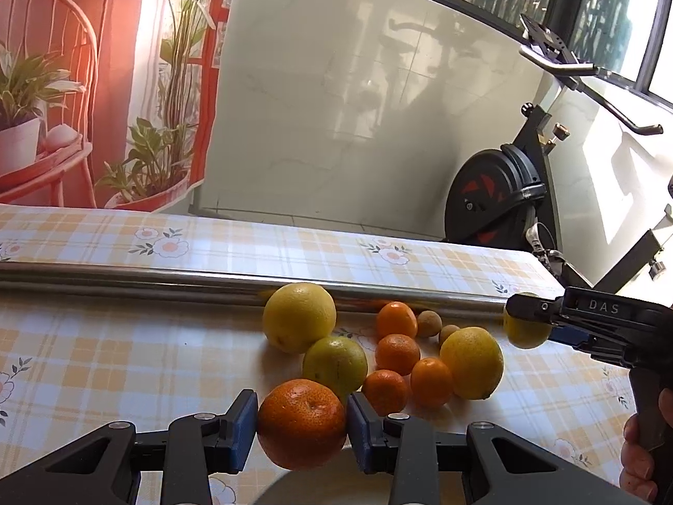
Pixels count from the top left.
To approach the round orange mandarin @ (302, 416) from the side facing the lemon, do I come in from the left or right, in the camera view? Right.
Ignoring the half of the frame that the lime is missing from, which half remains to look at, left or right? Right.
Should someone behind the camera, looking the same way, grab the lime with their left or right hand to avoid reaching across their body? Right.
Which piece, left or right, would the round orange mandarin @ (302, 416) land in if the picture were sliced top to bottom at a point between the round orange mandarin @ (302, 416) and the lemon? Left.
